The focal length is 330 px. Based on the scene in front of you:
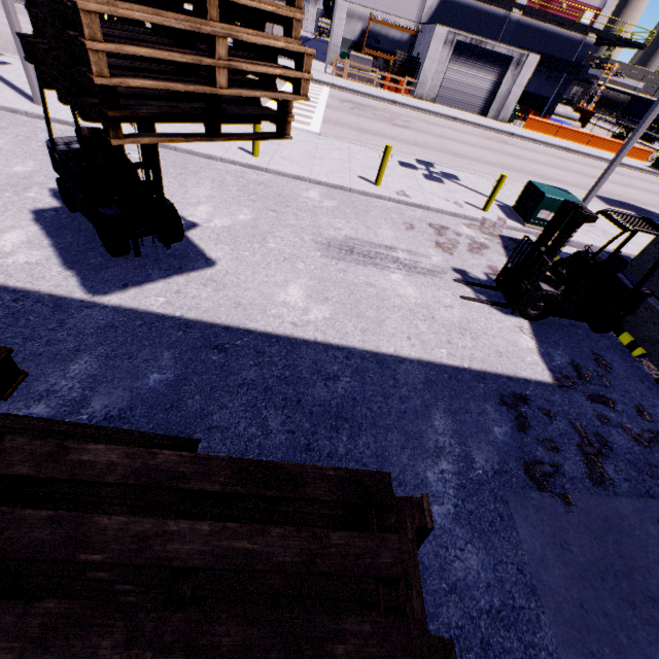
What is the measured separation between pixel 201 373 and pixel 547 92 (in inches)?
1851

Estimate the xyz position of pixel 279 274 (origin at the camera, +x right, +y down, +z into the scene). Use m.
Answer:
(-0.95, -1.05, 6.26)

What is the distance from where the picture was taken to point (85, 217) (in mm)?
5719

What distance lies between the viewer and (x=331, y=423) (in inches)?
165

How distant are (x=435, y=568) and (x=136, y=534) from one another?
9.98 ft

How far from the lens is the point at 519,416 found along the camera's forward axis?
16.3ft

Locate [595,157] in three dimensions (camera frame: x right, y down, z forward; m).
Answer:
(22.35, -14.48, 27.67)

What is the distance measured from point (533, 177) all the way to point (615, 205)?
4235mm

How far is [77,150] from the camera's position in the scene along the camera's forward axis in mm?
5602

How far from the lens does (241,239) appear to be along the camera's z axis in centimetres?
686

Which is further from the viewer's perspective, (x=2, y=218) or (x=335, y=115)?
(x=335, y=115)

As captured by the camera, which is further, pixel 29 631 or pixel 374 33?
pixel 374 33

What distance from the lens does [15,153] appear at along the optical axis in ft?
24.3

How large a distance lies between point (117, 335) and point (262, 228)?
3974 millimetres

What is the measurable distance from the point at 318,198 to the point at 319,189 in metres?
0.61

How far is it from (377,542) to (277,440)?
8.10 ft

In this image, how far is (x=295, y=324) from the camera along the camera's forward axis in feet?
17.6

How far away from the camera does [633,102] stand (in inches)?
2675

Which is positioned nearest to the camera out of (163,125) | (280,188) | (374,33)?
(280,188)

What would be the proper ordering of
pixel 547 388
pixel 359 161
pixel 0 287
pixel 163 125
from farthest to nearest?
pixel 359 161
pixel 163 125
pixel 547 388
pixel 0 287

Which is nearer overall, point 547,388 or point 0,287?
point 0,287

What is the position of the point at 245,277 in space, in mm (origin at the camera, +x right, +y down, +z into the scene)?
(-1521, -943, 5973)

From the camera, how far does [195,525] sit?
1.47 m
